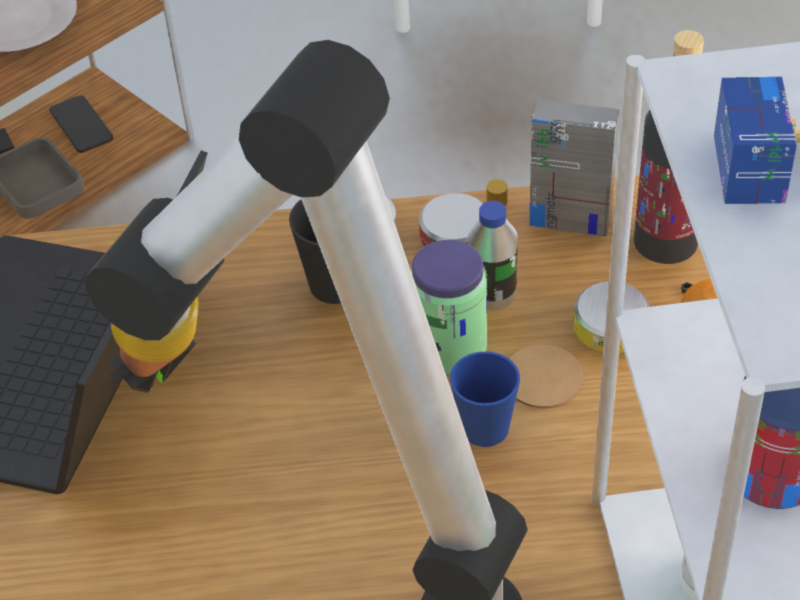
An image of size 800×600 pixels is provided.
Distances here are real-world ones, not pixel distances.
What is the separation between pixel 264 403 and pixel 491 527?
1.371 feet

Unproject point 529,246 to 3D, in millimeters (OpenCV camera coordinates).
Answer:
(154, -64, 1871)

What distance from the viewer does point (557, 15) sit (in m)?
3.143

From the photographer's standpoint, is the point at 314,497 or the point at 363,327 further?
the point at 314,497

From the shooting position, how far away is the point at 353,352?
1771 mm

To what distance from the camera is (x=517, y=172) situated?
9.319 feet

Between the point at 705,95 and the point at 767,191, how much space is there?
0.395 feet

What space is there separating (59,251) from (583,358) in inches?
25.12

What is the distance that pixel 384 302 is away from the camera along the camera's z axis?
1191 mm

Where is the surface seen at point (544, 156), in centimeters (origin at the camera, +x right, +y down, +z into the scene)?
(16.6, -16.5, 180.5)

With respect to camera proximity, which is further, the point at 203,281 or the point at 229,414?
the point at 229,414

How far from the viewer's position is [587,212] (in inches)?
72.99

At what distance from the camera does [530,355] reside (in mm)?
1751

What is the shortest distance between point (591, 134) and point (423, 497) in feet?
1.912

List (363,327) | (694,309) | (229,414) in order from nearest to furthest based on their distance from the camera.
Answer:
(363,327) → (694,309) → (229,414)

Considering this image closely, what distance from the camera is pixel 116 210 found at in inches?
111.00

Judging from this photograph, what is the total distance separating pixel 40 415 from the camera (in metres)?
1.713

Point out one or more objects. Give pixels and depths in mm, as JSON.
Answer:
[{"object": "coaster", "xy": [547, 376], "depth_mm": 1730}, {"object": "bottle", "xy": [496, 253], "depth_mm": 1736}]
